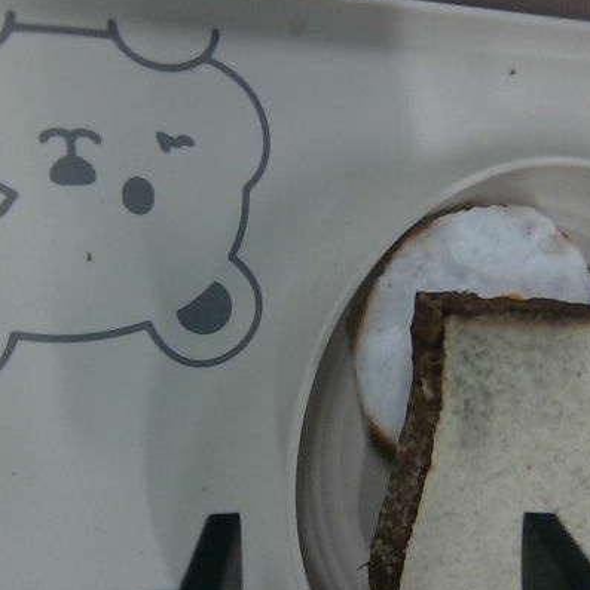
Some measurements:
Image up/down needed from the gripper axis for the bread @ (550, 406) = up
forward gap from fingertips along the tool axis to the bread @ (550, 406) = 4.3 centimetres
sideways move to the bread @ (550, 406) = right by 5.3 centimetres
